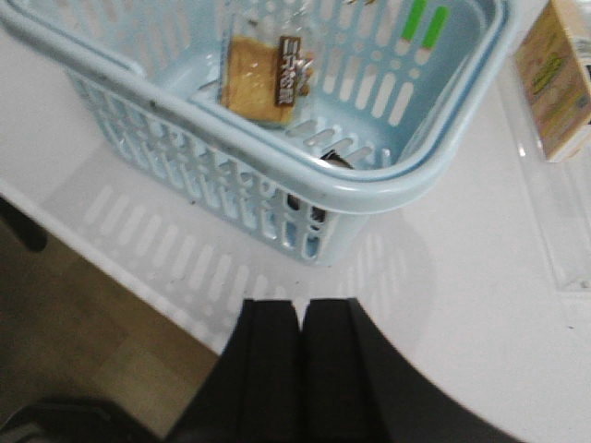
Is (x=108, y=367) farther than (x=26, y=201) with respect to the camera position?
Yes

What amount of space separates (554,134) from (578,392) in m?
0.245

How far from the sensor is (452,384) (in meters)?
0.368

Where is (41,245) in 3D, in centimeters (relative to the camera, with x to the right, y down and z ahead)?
(-65.6, 8.9, 119.6)

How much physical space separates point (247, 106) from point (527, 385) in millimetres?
342

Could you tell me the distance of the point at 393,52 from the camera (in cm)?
39.6

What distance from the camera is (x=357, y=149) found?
0.468 metres

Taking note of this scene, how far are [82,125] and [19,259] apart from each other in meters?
0.891

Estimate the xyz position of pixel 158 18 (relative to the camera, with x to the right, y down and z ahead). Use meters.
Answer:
(-0.127, -0.182, 0.434)

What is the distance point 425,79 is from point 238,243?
0.218 metres

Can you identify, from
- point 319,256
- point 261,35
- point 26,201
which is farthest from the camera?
point 261,35

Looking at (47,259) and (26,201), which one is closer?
(26,201)

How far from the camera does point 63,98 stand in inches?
18.82

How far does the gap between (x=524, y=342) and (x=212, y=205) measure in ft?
0.959

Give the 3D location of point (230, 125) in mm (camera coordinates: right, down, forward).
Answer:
(-34, -46, 245)

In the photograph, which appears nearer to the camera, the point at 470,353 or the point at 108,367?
the point at 470,353

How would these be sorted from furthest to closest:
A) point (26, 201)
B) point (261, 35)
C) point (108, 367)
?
point (108, 367) > point (261, 35) > point (26, 201)

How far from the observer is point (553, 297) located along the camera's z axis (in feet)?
1.347

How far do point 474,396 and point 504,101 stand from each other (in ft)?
1.075

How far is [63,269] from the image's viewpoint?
1173mm

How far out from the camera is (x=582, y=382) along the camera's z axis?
0.376 metres

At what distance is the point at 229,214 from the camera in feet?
1.298

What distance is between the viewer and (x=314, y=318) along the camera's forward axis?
0.347 feet
